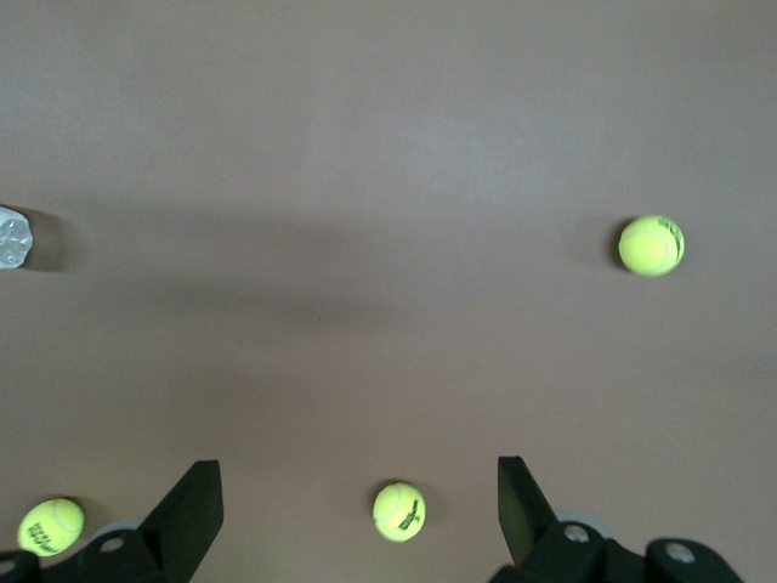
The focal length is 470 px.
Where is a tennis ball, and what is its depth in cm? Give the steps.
Position in the image: (50, 528)
Edges: (32, 509), (69, 546)
Size in the image = sqrt((69 - 32)^2 + (546 - 509)^2) = 52 px
Physical size ≈ 6.8 cm
Depth = focal length * physical size / size in the image = 470 * 6.8 / 52 = 61.5 cm
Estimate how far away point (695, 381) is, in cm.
61.0
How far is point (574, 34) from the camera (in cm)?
51.4
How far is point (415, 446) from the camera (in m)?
0.630
